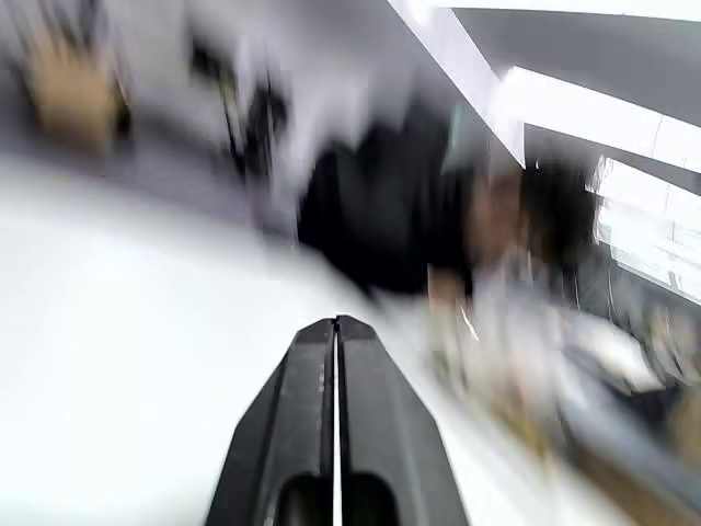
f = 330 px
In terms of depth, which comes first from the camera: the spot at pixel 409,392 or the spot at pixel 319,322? The spot at pixel 409,392
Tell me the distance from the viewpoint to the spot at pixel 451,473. 2.2 in
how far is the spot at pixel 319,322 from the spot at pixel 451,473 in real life 1.9 in
